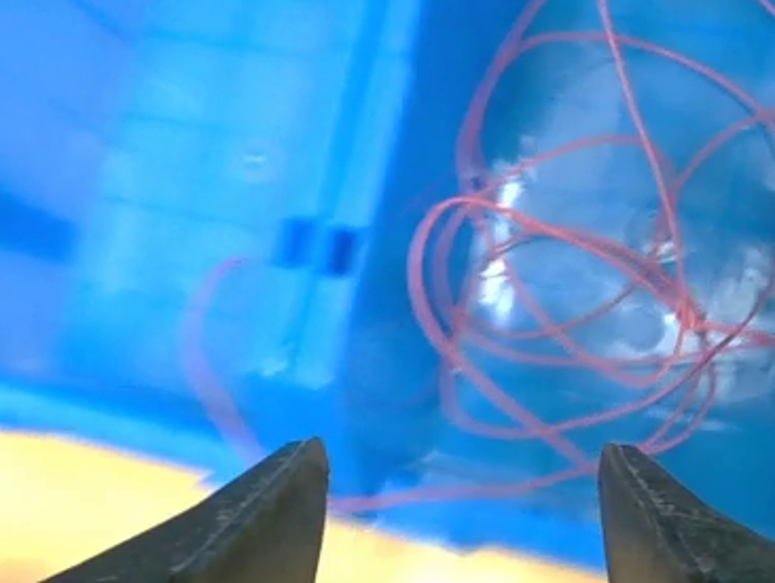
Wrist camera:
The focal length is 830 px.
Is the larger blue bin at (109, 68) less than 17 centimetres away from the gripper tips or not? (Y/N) N
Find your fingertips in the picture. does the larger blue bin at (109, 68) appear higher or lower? higher
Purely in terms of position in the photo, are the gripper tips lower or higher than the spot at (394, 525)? higher
